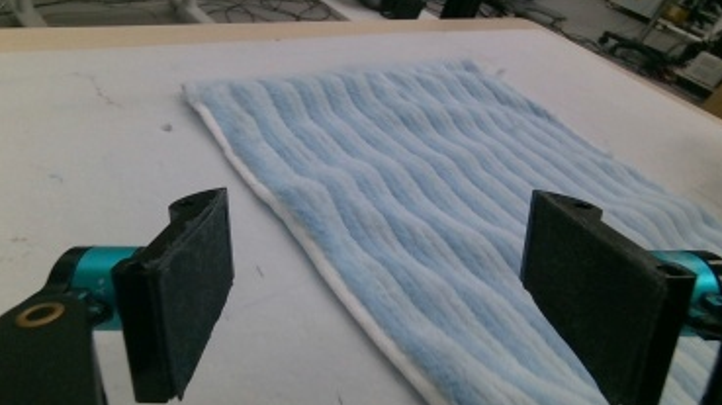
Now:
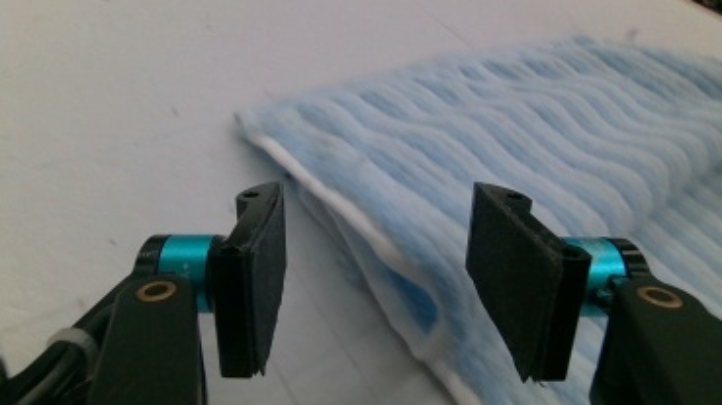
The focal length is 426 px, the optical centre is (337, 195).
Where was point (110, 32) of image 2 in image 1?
[178, 171]
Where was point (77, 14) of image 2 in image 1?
[143, 150]
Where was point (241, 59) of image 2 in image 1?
[312, 198]
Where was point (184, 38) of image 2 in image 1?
[252, 174]
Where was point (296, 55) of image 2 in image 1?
[363, 190]
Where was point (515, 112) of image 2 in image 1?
hidden
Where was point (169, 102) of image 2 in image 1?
[250, 258]
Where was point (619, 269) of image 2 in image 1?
on the gripper
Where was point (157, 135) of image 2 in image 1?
[245, 303]
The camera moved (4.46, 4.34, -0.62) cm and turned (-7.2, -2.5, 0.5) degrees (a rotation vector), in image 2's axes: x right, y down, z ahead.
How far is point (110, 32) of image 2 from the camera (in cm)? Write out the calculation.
In image 1: (178, 171)
Lens distortion: small
Without the rotation = (178, 171) rotated by (7.2, 2.5, -0.5) degrees = (196, 119)
Disparity in y = 119 - 32 = 87 px
Pixels from centre = 119 - 195 = -76 px
Depth = (focal length × move down - pixels from centre × move ahead) / disparity = (426 × 4.34 - (-76) × (-0.62)) / 87 = (1848.84 - 47.12) / 87 = 1801.72 / 87 = 20.7 cm
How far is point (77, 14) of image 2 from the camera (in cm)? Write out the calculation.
In image 1: (143, 150)
Lens distortion: small
Without the rotation = (143, 150) rotated by (7.2, 2.5, -0.5) degrees = (161, 98)
Disparity in x = 161 - 77 = 84 px
Pixels from centre = 161 - 337 = -176 px
Depth = (focal length × move right - pixels from centre × move ahead) / disparity = (426 × 4.46 - (-176) × (-0.62)) / 84 = (1899.96 - 109.12) / 84 = 1790.84 / 84 = 21.3 cm
